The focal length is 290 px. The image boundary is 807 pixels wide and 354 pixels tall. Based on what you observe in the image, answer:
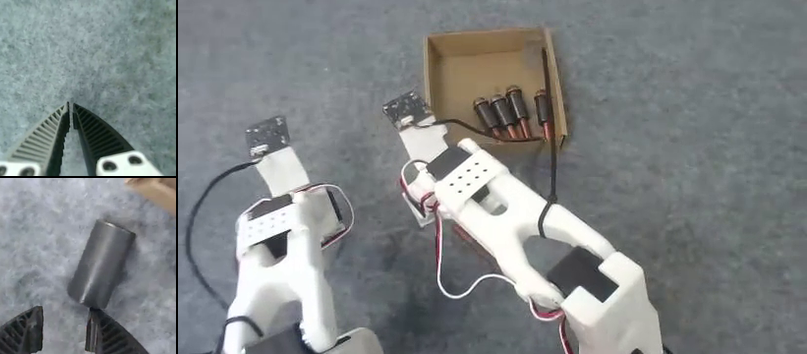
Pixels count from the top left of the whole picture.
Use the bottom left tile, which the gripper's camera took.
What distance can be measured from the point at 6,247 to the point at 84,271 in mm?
40

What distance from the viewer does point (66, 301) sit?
144 millimetres

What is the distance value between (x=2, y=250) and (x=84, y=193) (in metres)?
0.05

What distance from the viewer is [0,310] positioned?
14.4cm

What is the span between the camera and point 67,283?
5.58 inches

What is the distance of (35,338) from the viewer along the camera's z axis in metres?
0.12

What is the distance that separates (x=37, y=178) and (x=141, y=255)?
0.06m

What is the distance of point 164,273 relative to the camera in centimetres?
14.1

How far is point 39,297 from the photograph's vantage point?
0.14 meters

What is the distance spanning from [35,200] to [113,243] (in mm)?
42

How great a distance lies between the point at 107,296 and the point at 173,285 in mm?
32

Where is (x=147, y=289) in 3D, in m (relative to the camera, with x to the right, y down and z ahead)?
(0.028, 0.011, 0.142)

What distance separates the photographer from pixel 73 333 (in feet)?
0.48

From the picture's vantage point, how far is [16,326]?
11.4 cm

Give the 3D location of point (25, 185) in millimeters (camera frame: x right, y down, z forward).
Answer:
(-29, -38, 133)

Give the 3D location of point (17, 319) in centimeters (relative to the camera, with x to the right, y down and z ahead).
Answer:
(-2.9, 2.2, 11.6)

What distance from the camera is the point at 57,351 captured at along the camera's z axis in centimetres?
14.8

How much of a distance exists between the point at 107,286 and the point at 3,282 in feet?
0.17
